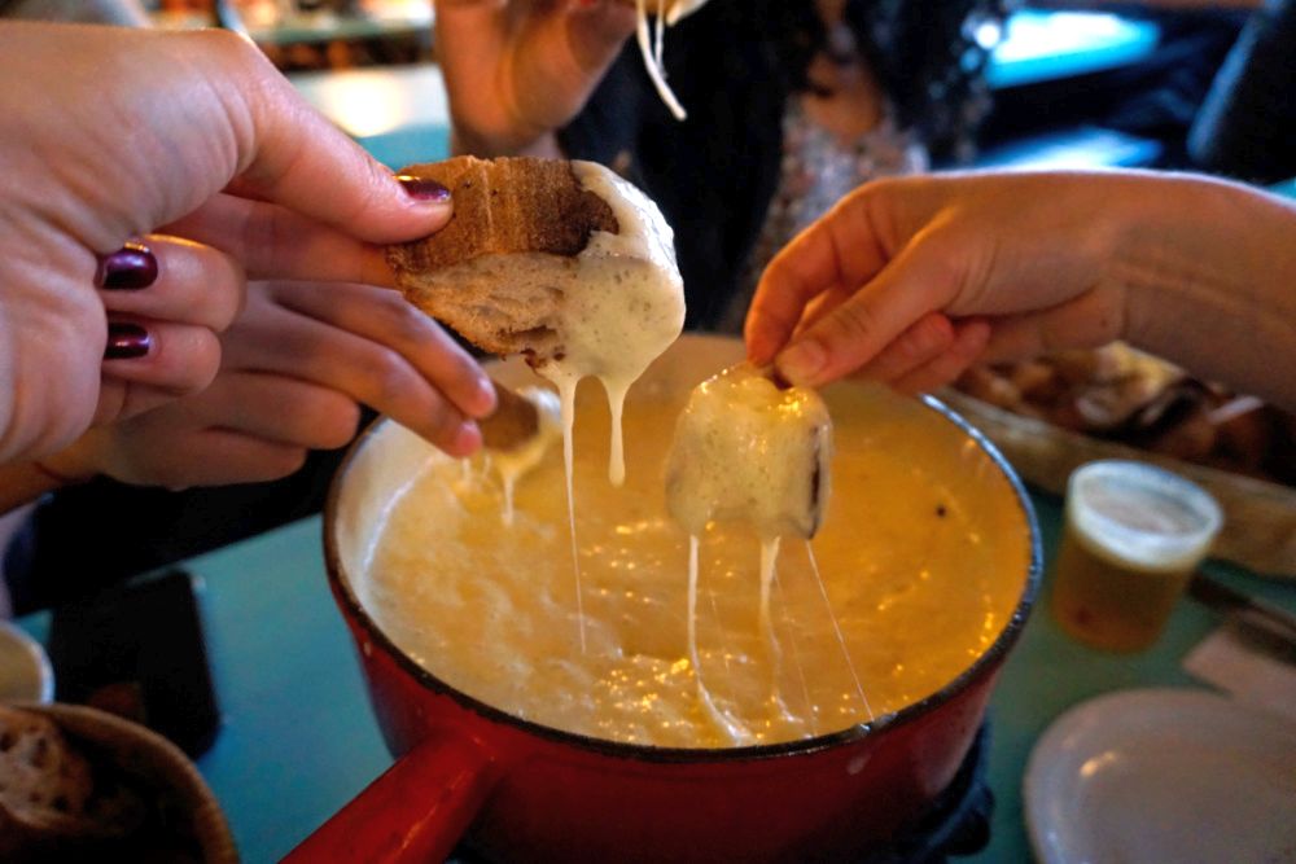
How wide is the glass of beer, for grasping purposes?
My estimate is 0.053 metres.

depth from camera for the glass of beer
It's roughly 0.504 metres from the lens.

